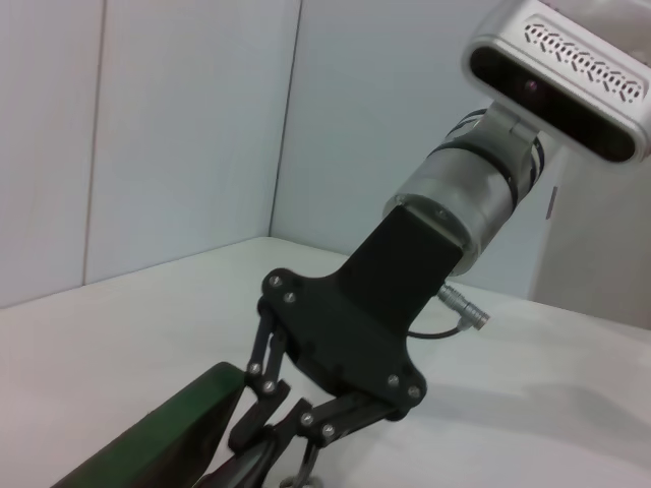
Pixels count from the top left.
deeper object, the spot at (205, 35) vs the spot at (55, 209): The spot at (205, 35).
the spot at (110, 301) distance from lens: 58.4 cm.
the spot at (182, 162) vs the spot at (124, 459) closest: The spot at (124, 459).
